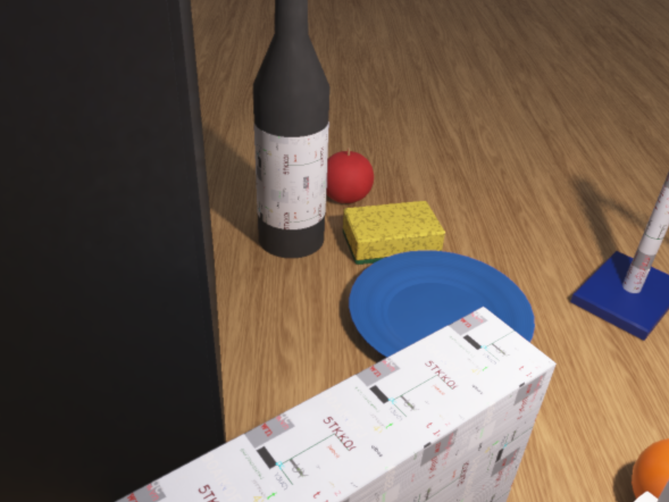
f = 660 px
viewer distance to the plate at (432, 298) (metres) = 0.682
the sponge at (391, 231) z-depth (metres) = 0.723
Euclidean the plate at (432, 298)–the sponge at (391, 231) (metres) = 0.090
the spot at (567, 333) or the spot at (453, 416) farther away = spot at (567, 333)
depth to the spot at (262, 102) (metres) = 0.628
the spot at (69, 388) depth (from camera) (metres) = 0.405
